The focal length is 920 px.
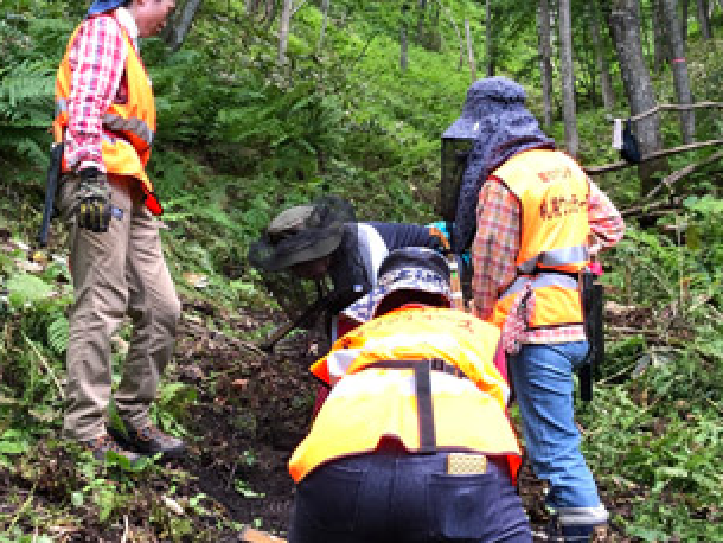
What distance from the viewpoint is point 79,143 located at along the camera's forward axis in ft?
15.7

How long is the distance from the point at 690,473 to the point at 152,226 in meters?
3.50

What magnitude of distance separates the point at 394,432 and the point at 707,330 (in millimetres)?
5068

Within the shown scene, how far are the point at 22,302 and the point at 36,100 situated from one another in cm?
237

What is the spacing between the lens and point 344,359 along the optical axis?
9.64 feet

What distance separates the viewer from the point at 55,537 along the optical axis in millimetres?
4204

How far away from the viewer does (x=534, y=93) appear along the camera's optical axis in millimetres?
32172

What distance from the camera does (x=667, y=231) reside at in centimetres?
961

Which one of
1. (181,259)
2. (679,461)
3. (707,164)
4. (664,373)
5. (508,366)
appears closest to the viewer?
(508,366)

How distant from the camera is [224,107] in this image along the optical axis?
35.2 ft

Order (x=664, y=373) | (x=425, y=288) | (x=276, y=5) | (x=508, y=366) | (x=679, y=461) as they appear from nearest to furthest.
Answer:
1. (x=425, y=288)
2. (x=508, y=366)
3. (x=679, y=461)
4. (x=664, y=373)
5. (x=276, y=5)

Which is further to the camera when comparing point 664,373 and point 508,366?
point 664,373

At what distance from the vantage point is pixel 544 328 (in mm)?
4350

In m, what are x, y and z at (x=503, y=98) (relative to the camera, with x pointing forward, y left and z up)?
(4.68, -0.72, 0.87)

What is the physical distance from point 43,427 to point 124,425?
0.45 meters

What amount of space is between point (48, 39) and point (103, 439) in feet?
15.8

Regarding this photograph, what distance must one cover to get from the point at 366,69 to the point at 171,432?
2310 cm

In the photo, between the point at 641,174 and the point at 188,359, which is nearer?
the point at 188,359

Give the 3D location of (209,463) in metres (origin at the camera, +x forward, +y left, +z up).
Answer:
(5.52, 0.91, -1.16)

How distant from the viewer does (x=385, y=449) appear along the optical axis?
259 centimetres

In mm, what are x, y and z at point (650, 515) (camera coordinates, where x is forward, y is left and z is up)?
(5175, -1658, -1400)

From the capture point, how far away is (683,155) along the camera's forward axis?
11.7m

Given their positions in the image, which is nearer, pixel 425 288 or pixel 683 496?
pixel 425 288
